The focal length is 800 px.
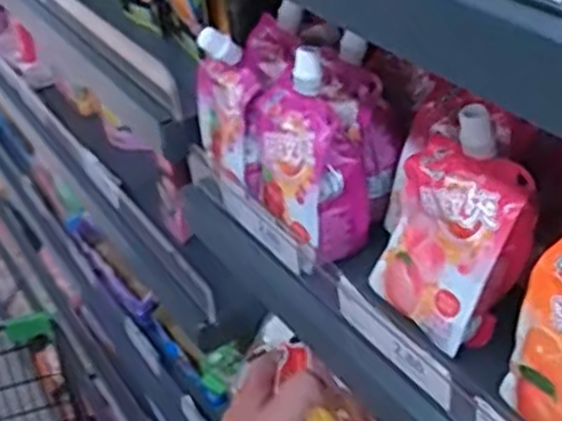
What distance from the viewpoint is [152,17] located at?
2.621 feet

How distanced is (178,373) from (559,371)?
2.374 ft

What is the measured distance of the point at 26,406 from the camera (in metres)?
1.52

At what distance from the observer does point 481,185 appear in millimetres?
452

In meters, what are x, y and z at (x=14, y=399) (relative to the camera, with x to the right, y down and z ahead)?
(-0.505, 0.359, 1.505)

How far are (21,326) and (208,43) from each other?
3.378ft

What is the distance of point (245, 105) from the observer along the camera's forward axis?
0.56 meters

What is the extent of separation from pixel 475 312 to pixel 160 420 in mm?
977

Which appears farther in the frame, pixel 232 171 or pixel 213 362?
pixel 213 362

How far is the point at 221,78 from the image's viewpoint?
596 mm

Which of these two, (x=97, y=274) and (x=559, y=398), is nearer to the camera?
(x=559, y=398)

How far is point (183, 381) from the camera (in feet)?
3.45

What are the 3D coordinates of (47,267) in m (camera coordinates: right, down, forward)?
(-0.508, 0.124, 1.733)

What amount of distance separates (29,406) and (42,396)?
3.1cm

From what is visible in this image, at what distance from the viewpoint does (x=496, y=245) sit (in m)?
0.44

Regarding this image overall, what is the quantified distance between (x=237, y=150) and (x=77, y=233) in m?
0.79

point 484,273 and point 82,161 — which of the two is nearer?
point 484,273

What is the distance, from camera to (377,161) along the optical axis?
1.862ft

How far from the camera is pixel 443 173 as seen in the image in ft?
1.52

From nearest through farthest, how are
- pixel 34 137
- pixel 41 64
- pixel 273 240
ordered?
pixel 273 240 → pixel 41 64 → pixel 34 137

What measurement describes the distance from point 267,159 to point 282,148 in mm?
19

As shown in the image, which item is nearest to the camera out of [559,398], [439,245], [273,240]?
[559,398]

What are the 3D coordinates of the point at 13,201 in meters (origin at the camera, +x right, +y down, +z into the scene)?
(-0.614, -0.021, 1.828)
